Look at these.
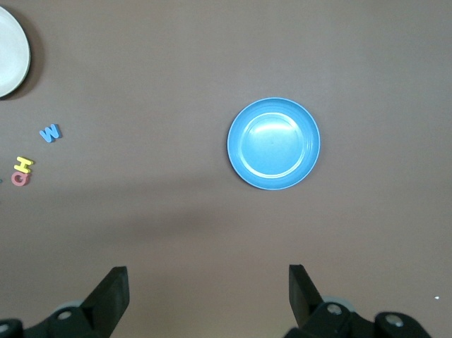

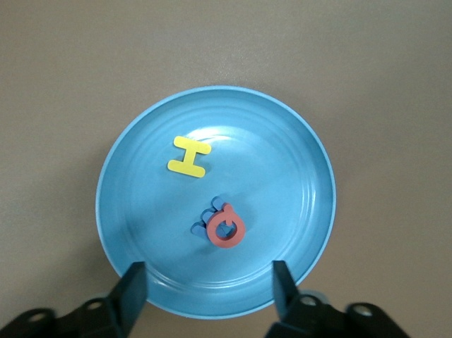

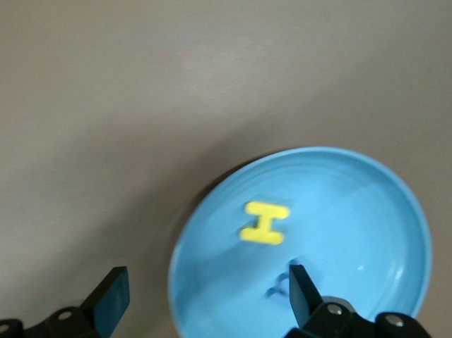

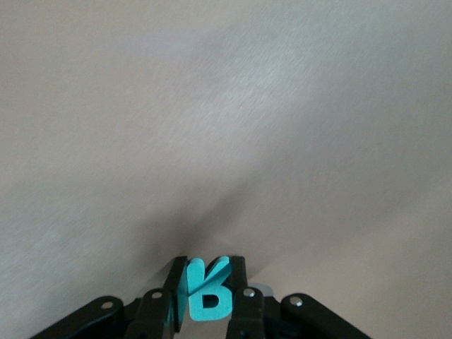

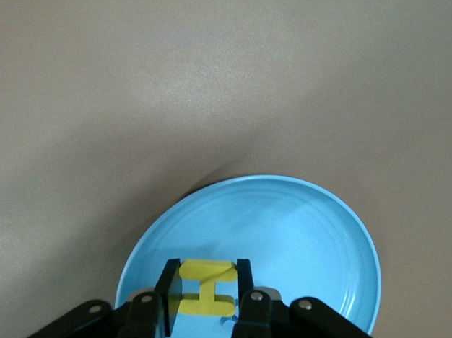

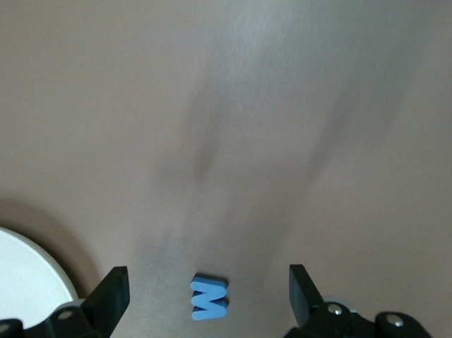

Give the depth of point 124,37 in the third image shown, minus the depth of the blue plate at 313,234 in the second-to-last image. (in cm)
-3.7
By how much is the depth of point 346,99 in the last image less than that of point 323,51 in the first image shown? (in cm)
36.9
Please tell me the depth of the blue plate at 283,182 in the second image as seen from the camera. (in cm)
24.8
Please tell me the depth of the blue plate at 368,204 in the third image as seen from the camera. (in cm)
21.4
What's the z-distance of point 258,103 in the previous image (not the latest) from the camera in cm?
20.5
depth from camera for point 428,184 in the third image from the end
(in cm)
18.2
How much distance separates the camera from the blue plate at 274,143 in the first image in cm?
60.1
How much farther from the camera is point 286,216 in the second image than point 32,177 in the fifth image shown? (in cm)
6.2
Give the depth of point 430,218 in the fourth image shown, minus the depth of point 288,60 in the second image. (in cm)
-5.6
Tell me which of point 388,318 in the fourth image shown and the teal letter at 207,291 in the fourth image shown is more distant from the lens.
point 388,318 in the fourth image shown
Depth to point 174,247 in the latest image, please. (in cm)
24.3
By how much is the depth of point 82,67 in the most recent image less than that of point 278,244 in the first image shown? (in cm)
40.9
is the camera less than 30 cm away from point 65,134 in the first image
no
